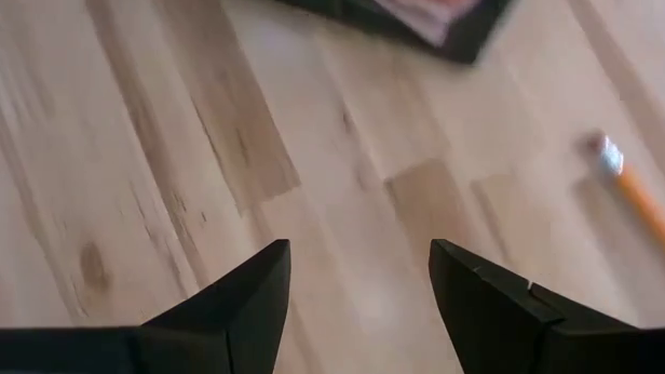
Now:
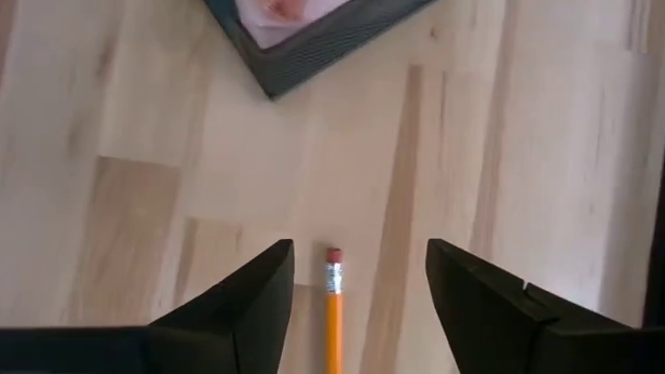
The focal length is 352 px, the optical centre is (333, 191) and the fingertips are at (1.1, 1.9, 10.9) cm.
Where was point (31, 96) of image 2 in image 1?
[318, 172]
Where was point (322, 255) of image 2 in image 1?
[586, 149]
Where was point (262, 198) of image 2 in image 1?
[512, 136]
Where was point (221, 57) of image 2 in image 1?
[416, 64]
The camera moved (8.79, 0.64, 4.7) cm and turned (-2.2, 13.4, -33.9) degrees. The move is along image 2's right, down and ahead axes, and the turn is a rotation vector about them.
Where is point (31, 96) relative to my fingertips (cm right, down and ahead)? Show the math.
Match in image 1: (318, 172)
Lens distortion: small
With the camera's turn undone = (318, 172) rotated by (2.2, -13.4, 33.9) degrees = (256, 129)
Shift in x = 256 - 31 = 225 px
Pixels from centre = 256 - 333 = -77 px
Depth = (focal length * move right - pixels from centre * move ahead) / shift = (352 * 8.79 - (-77) * 4.7) / 225 = (3094.08 - (-361.9)) / 225 = 3455.98 / 225 = 15.4 cm
Right of the camera ~ -13.4 cm
Down from the camera ~ -4.2 cm
Offset = (right, down, depth) - fingertips = (-13.4, -4.2, 15.4) - (1.1, 1.9, 10.9) = (-14.5, -6.1, 4.5) cm
Would the fingertips close on that exact spot? no
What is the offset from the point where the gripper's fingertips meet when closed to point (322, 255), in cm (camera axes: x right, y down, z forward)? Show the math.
Match in image 1: (586, 149)
Lens distortion: small
With the camera's turn undone = (586, 149) rotated by (2.2, -13.4, 33.9) degrees = (468, 250)
Shift in x = 468 - 322 = 146 px
Pixels from centre = 468 - 333 = 135 px
Depth = (focal length * move right - pixels from centre * move ahead) / shift = (352 * 8.79 - 135 * 4.7) / 146 = (3094.08 - 634.5) / 146 = 2459.58 / 146 = 16.8 cm
Right of the camera = (x - centre x) * depth / focal length = (322 - 333) * 16.8 / 352 = -0.5 cm
Down from the camera = (y - centre y) * depth / focal length = (255 - 191) * 16.8 / 352 = 3.1 cm
Offset = (right, down, depth) - fingertips = (-0.5, 3.1, 16.8) - (1.1, 1.9, 10.9) = (-1.6, 1.2, 5.9) cm
Would the fingertips close on that exact spot? no
